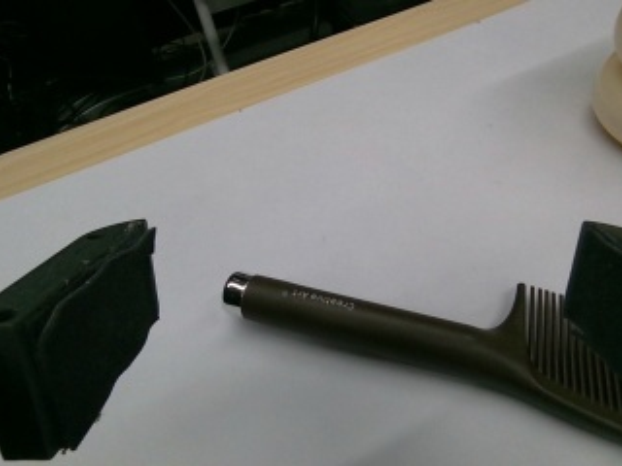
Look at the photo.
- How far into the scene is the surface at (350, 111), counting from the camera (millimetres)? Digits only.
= 270
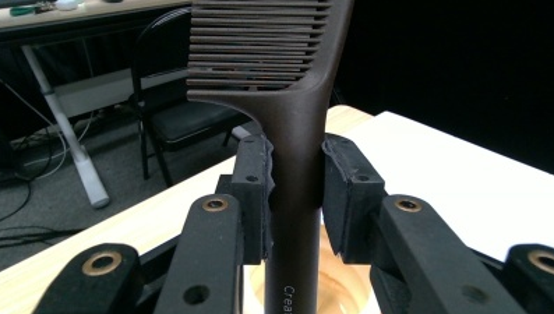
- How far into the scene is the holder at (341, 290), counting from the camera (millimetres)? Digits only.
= 265
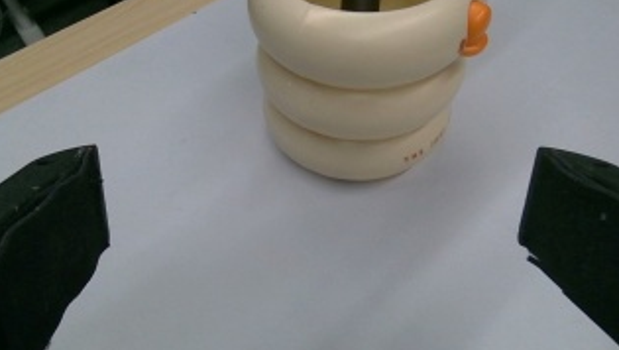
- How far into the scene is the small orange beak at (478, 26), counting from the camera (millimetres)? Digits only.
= 168
